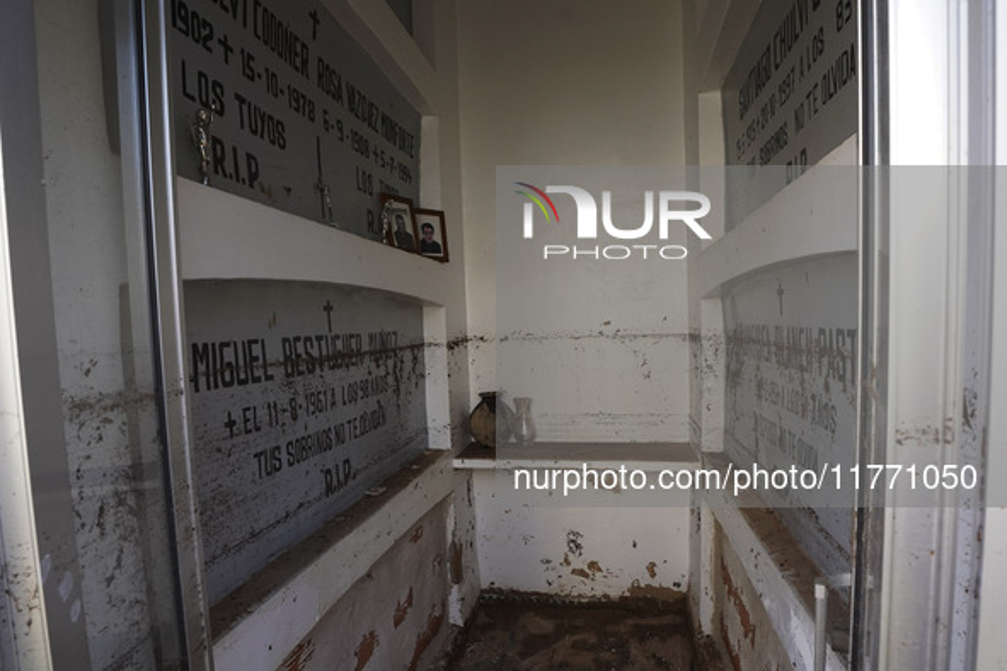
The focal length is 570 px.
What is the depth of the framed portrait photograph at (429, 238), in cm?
302.7
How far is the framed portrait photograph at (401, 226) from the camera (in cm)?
270.5
